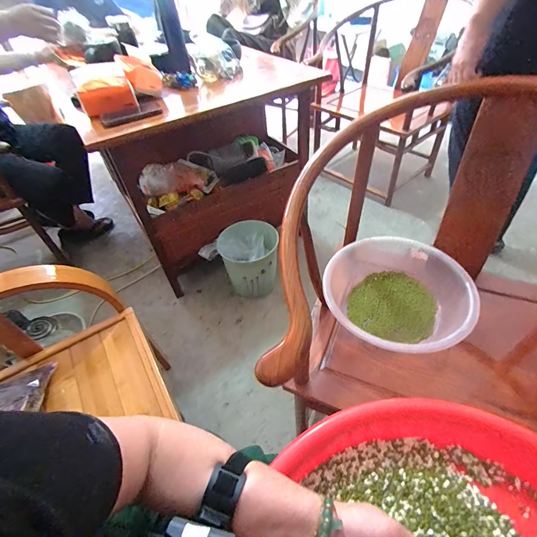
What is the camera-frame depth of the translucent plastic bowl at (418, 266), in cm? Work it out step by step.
Edge pixels: (323, 295), (479, 295)
Actual span across the view ≈ 34.4 cm
Span in pixels = 479 - 323 = 156 px
Focal length ≈ 310 px
Depth = focal length · actual span / span in pixels = 310 · 34.4 / 156 = 68.4 cm
